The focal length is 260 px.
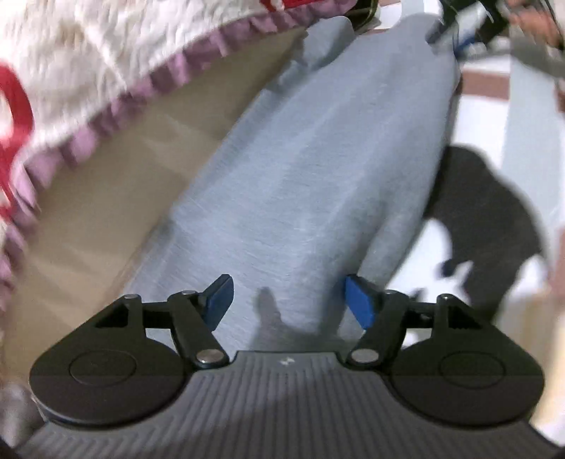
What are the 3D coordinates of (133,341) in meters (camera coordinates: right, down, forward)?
(-0.046, 0.034, 0.064)

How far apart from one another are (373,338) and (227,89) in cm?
40.8

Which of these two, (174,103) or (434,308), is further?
(174,103)

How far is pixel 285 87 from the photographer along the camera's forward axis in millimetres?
416

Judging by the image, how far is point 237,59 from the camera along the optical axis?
352 millimetres

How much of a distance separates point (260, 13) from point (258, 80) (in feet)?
0.399

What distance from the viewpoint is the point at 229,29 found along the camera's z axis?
0.301 meters

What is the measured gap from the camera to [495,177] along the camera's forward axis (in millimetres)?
181

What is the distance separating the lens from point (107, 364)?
5.2 centimetres

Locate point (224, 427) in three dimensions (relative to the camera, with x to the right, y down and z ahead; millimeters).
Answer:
(-13, 41, 42)

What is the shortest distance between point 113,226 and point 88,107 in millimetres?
179

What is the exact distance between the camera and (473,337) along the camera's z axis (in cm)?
6.2

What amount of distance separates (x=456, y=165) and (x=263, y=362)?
24.5cm

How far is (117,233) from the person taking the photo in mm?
338

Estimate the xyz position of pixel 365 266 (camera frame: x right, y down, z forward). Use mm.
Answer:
(53, 26, 170)

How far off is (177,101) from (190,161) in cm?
9.5

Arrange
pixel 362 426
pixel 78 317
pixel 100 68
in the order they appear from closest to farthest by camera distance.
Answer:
pixel 362 426
pixel 100 68
pixel 78 317

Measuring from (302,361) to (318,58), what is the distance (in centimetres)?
51.0

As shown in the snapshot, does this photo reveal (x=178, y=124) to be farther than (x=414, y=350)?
Yes

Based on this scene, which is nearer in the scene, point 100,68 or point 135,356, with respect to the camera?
point 135,356

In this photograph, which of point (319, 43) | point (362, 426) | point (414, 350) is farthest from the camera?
point (319, 43)

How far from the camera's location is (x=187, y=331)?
7.5 cm

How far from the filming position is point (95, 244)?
1.048 feet
